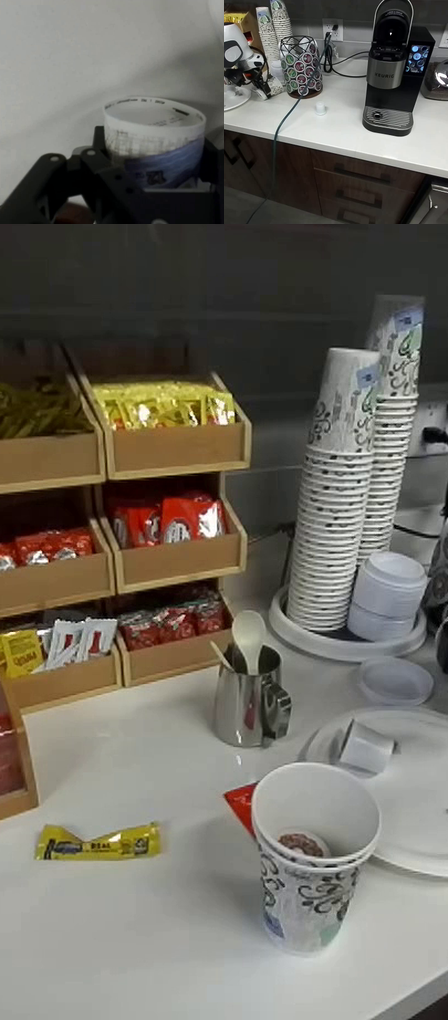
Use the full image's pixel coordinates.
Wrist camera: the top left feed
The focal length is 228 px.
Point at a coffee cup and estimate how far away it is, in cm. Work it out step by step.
Pixel: (155, 136)
Edges: (105, 142), (204, 142)
Span in pixels = 204 - 105 = 99 px
Actual span ≈ 5.6 cm
Distance = focal length × actual span / span in pixels = 228 × 5.6 / 99 = 12.9 cm
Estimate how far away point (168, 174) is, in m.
0.124
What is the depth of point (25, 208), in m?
0.084
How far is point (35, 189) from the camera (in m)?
0.094
